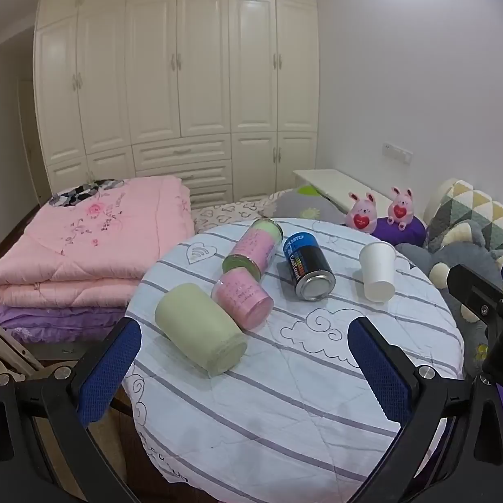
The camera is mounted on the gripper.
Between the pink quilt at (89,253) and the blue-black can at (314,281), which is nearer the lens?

the blue-black can

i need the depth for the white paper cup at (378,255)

37.5 cm

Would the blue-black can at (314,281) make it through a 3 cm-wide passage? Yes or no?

no

